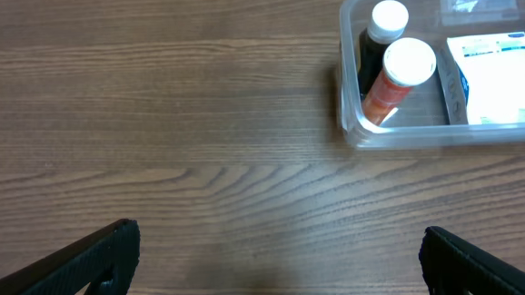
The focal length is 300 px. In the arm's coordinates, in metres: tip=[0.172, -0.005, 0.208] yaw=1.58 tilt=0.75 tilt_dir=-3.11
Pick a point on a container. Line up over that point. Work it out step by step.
Container: at (460, 12)
Where the gripper would land: (282, 225)
Gap right in the image ≈ 0.169 m
Gap up in the image ≈ 0.196 m
Image right, in the arm's axes = (cos(yaw), sin(yaw)) = (cos(1.58), sin(1.58)) = (-0.009, 1.000)
Image up, in the arm's axes = (-sin(yaw), cos(yaw)) = (-1.000, -0.009)
Move = gap right * image right + gap up * image up = 0.169 * (-0.009, 1.000) + 0.196 * (-1.000, -0.009) = (-0.198, 0.167) m
Target = tip + move = (0.172, -0.005) + (-0.198, 0.167) = (-0.026, 0.162) m
Length of the move = sqrt((-0.198)^2 + 0.167^2) = 0.259 m
Lined up before the move (within 0.02 m)? 0.259 >= 0.02, so no
